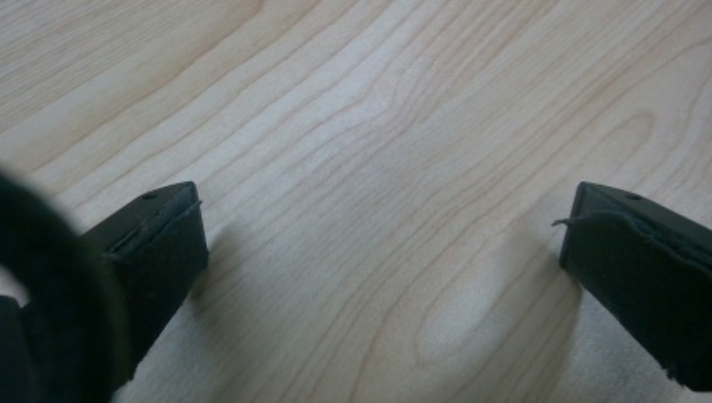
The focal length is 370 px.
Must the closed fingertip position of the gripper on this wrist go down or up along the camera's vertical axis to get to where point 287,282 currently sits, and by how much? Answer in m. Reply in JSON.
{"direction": "down", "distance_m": 0.019}

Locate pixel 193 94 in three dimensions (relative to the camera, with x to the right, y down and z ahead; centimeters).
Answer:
(-5.3, -3.5, 11.9)

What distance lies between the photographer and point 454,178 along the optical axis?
0.350ft

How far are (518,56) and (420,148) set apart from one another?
0.05 m

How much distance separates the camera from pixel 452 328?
90mm

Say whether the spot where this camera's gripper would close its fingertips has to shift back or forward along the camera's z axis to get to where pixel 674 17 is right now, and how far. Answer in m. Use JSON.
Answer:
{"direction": "forward", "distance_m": 0.021}

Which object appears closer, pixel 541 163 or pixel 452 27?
pixel 541 163

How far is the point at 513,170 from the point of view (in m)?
0.11

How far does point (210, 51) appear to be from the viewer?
0.13 metres

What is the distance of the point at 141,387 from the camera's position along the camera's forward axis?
0.09 metres

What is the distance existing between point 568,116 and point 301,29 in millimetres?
95

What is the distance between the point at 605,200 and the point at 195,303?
9.7 cm

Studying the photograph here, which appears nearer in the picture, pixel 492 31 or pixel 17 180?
pixel 17 180

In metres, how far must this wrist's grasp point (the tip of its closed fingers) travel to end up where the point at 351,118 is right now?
0.03

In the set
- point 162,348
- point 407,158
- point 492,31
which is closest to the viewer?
point 162,348

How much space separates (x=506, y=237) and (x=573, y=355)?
32mm

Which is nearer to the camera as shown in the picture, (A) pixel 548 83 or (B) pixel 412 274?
(B) pixel 412 274

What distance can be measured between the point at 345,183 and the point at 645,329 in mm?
74

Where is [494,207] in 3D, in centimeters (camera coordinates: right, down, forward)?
(3.9, 0.2, 10.3)

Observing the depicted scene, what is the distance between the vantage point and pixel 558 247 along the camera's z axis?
0.10m

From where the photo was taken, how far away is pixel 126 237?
0.06 metres

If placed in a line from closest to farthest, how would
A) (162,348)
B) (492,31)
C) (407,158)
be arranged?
(162,348), (407,158), (492,31)

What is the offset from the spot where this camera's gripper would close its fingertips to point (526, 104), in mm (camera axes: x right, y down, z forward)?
(45, -33, 5)

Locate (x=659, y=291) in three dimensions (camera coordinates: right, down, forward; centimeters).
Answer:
(5.2, 1.5, 6.2)

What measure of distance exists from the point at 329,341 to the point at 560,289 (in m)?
0.06

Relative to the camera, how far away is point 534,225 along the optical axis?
0.10m

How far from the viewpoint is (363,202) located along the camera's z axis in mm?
104
